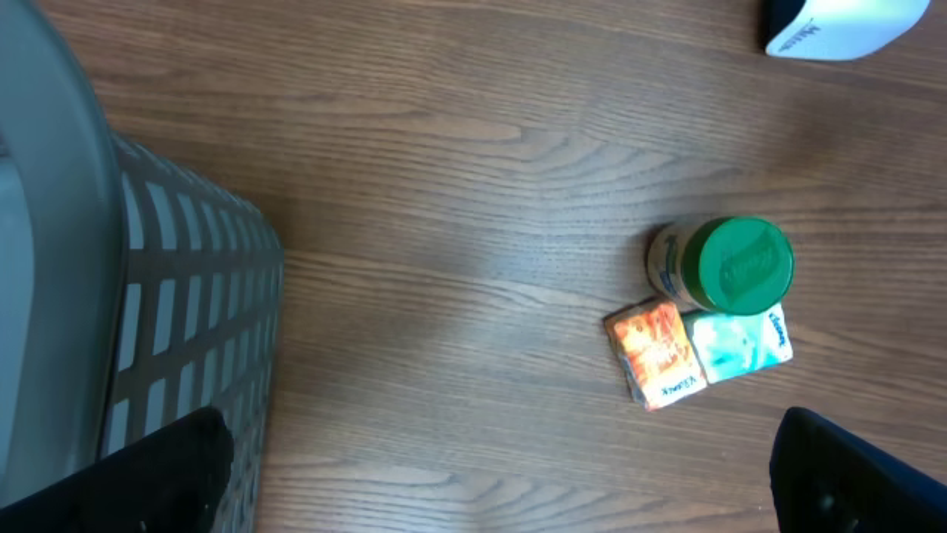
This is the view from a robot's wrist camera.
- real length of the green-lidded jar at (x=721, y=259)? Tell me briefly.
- Looks like 9.8 cm.
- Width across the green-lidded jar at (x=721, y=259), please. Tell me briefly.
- Close to 6.0 cm.
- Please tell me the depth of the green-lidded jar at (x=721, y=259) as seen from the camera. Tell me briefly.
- 30.9 cm.
